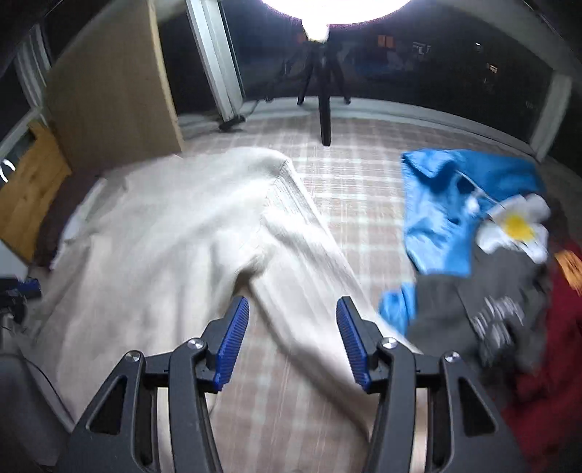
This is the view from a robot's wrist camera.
Measured from the camera, the bright blue garment at (451, 204) is 0.245m away.
Depth-wise, pixel (415, 122) exceeds the checked cover at (349, 189) by 0.100m.
Judging by eye, the tripod at (324, 95) is 0.352m from the camera.
